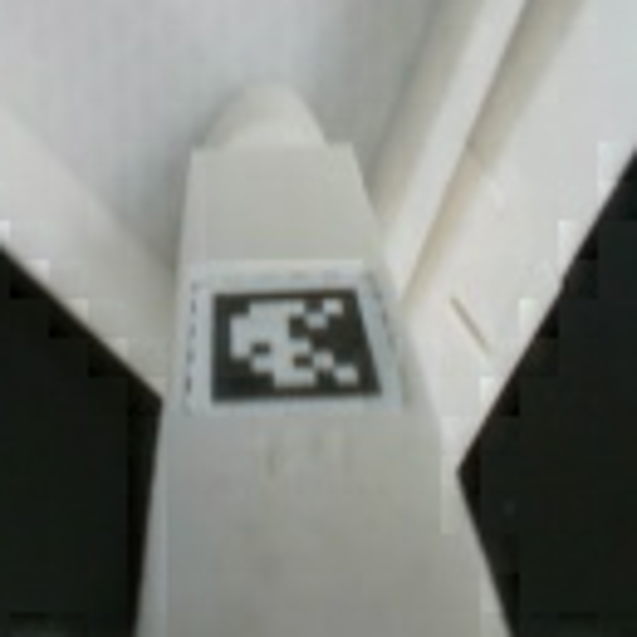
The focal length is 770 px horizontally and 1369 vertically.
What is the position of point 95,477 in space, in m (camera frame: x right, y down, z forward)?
(-0.057, 0.023, 0.193)

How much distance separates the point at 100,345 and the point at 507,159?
0.10 m

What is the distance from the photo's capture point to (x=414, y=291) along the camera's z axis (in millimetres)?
163

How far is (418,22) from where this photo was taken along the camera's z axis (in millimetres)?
178

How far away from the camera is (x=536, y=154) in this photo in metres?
0.16

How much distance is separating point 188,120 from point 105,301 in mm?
34

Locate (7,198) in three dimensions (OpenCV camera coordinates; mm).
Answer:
(-63, -14, 152)

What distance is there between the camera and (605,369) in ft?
0.66

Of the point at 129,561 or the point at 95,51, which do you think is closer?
the point at 95,51

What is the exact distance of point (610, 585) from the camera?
8.42 inches

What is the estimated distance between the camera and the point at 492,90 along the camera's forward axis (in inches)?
6.51

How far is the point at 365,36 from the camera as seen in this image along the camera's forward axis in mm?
177

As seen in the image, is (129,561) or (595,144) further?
(129,561)

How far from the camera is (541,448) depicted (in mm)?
203

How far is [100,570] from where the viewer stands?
19.8 cm

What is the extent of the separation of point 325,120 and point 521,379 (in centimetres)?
6.3

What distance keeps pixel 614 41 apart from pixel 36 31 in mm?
121

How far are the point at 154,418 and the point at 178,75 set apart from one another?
0.05 m

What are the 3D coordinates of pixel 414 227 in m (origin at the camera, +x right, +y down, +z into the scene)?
(0.019, -0.010, 0.157)

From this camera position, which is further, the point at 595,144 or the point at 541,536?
the point at 541,536
